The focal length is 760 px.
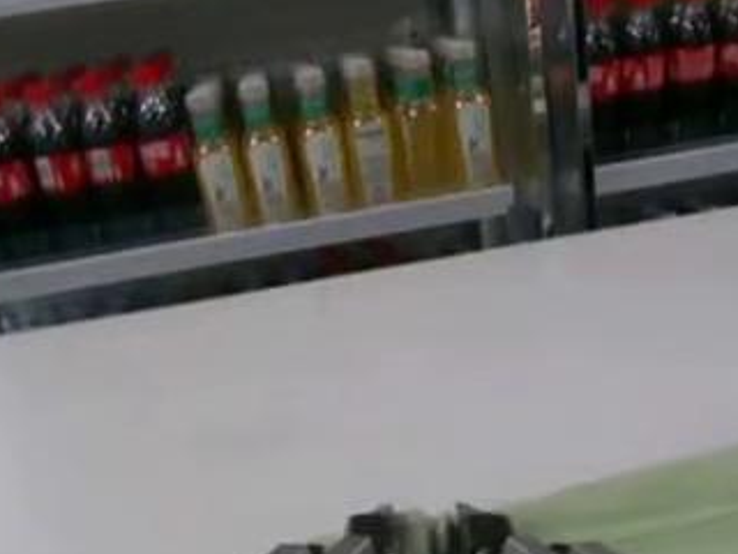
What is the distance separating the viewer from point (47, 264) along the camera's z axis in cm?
107.0

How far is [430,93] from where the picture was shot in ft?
3.587

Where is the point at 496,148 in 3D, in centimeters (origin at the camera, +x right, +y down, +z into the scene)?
(18.4, -18.2, 111.0)

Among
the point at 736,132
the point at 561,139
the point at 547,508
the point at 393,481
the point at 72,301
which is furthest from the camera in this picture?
the point at 72,301

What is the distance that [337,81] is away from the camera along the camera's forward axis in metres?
1.123

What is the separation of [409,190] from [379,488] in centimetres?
84.9

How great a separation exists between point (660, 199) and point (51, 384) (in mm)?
1180

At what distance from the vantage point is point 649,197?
137.2 centimetres

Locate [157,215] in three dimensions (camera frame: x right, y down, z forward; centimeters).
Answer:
(-29.8, -8.4, 109.1)

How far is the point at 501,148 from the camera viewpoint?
110.3cm

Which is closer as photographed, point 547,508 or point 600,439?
point 547,508

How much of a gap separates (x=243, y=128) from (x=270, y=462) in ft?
2.728

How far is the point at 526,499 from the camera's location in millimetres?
274

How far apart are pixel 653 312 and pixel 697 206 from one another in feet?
3.330

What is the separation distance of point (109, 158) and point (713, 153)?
2.815 ft

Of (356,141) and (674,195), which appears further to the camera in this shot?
(674,195)

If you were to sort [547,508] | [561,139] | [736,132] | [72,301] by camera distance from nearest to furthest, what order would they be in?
[547,508]
[561,139]
[736,132]
[72,301]

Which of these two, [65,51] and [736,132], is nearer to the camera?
[736,132]

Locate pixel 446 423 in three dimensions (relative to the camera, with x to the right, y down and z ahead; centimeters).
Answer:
(3.5, 6.7, 34.3)

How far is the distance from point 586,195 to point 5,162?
78.1cm

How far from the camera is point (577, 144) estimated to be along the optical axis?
99.2 cm

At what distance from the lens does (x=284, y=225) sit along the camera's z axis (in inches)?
42.79

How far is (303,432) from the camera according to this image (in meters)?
0.354
